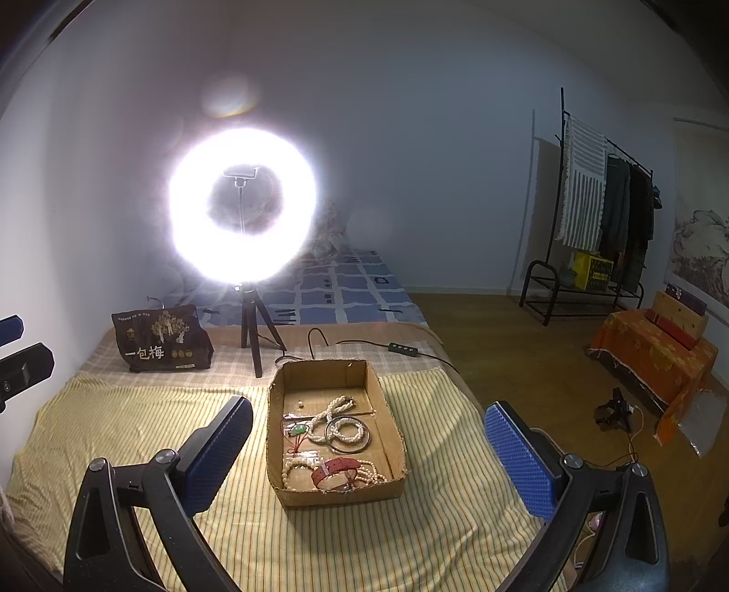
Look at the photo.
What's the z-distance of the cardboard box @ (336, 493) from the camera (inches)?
10.9 inches
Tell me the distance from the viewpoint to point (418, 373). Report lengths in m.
0.574 meters
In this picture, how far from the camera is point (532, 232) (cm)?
188.5 centimeters
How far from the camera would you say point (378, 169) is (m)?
1.592 meters
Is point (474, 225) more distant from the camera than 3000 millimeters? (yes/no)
No
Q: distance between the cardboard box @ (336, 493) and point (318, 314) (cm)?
63.6 centimeters
